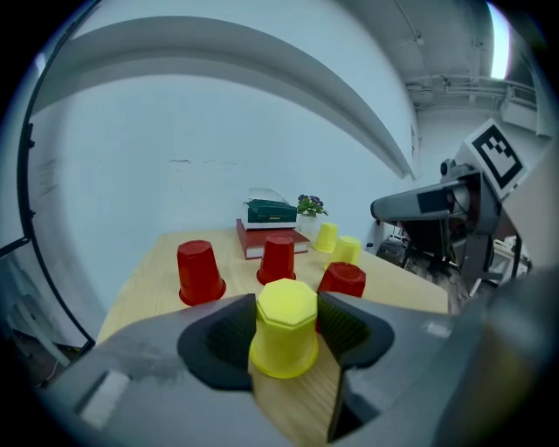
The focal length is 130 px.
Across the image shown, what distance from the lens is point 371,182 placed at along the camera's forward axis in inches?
39.56

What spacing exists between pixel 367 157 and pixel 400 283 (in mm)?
1035

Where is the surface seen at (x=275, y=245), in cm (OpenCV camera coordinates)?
(-1.1, 2.9, 19.8)

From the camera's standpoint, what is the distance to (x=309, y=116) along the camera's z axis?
53.6cm

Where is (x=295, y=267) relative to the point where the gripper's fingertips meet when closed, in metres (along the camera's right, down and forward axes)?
(0.019, 0.034, 0.164)

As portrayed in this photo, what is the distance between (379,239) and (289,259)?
5.924ft

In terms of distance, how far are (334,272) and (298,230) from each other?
0.400 metres

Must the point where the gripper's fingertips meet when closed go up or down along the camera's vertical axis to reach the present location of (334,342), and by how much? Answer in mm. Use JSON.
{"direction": "down", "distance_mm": 22}

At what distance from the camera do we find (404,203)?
0.331 feet

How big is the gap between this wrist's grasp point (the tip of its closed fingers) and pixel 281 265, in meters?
0.094

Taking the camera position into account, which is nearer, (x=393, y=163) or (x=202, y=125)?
(x=202, y=125)

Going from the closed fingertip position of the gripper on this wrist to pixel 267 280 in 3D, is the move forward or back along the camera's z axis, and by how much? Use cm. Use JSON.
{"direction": "forward", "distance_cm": 10.0}

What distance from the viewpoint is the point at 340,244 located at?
0.247 metres

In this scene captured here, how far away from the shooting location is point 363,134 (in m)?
0.797

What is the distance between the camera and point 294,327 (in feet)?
0.241

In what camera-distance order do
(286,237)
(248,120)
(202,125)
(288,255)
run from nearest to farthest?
1. (288,255)
2. (286,237)
3. (202,125)
4. (248,120)

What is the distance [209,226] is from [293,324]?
0.477 meters

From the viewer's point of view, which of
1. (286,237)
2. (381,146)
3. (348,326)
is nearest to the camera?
(348,326)

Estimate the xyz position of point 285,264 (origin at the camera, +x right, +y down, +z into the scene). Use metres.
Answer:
(0.003, 0.060, 0.204)

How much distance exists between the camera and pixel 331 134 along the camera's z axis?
2.089 feet

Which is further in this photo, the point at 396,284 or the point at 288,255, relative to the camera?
the point at 396,284

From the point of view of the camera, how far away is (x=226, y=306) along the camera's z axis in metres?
0.068

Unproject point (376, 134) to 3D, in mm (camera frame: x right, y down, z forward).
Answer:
(776, -773, 816)

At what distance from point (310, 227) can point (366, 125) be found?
3.120 feet

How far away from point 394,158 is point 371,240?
105.2 centimetres

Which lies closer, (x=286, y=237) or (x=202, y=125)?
(x=286, y=237)

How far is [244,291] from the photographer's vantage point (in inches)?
7.53
